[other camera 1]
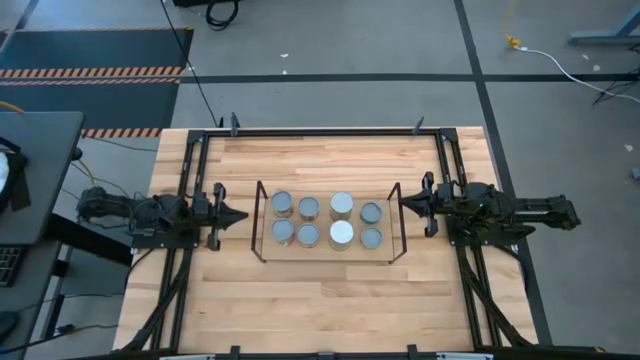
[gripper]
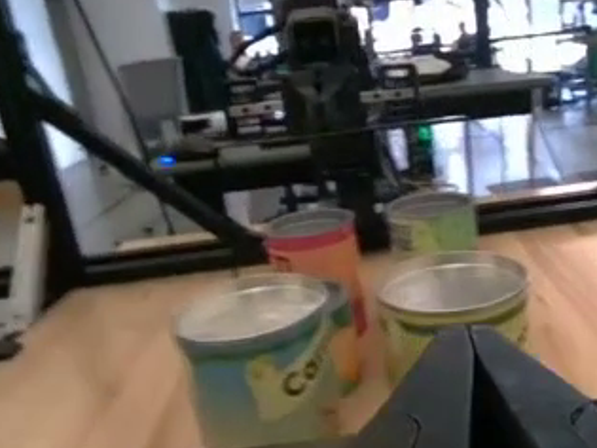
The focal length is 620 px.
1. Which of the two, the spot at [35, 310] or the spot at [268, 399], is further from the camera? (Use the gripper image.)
The spot at [35, 310].
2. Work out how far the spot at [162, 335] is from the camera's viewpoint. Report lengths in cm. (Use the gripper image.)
About 62.7 cm.
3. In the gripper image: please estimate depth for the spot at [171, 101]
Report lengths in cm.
About 340.5 cm.
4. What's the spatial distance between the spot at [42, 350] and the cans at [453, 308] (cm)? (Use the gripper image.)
About 50.5 cm.
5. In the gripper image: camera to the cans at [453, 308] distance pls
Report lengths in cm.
About 24.5 cm.
